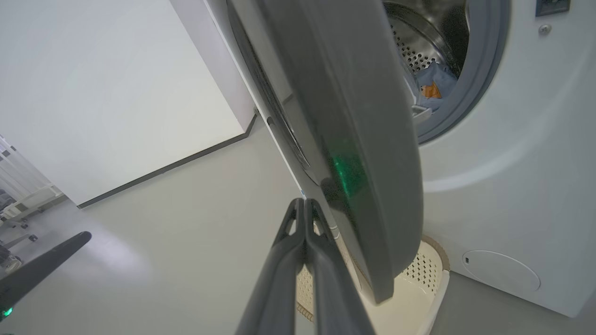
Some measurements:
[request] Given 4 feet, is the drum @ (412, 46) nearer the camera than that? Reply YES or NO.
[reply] YES.
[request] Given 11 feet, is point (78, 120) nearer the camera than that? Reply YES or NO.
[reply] YES.
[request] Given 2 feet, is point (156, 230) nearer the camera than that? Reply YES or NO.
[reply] NO.
